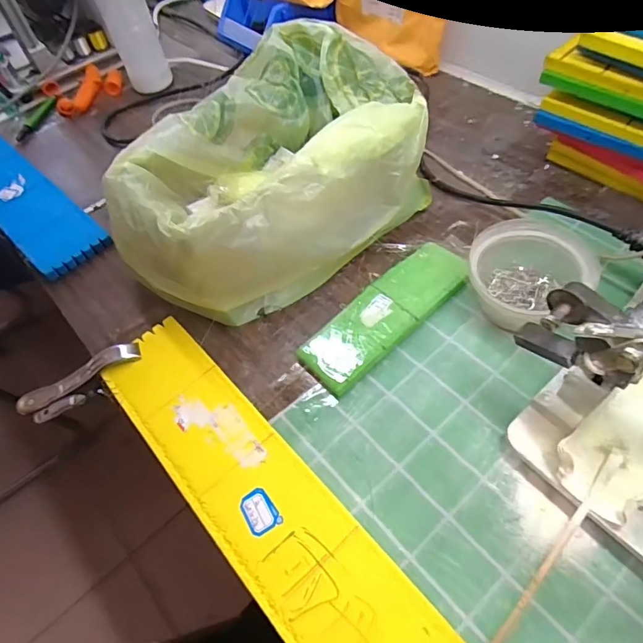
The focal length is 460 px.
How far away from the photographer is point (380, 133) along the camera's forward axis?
41.2 centimetres

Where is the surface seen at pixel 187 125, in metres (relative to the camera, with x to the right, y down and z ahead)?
(-0.125, -0.184, 0.435)

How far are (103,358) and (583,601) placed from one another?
1.332ft

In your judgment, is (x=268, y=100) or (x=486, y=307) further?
(x=268, y=100)

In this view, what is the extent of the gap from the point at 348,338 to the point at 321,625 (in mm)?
212

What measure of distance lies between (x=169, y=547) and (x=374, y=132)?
3.036 ft

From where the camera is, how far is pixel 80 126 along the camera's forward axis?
70.4 cm

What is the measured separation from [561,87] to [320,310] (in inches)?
12.75

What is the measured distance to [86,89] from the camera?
704 millimetres

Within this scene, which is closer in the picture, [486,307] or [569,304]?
[569,304]

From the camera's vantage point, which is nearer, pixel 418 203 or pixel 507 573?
pixel 507 573

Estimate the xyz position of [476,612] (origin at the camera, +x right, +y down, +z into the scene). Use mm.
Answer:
(99, 186, 296)

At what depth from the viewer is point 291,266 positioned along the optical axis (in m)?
0.435

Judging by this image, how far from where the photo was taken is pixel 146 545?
0.975 meters

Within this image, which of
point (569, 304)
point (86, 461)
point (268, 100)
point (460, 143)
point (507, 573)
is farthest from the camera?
point (86, 461)

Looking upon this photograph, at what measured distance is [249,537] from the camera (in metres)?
0.322

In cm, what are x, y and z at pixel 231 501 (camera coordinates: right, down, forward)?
(-6.5, 13.0, 33.6)

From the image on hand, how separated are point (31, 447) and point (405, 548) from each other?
136.7cm

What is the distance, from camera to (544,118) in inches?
19.11

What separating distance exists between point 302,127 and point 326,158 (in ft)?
0.363

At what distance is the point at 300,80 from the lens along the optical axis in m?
0.484

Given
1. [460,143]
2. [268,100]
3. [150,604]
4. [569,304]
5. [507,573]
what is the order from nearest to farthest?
[569,304], [507,573], [268,100], [460,143], [150,604]

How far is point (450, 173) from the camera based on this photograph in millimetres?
529
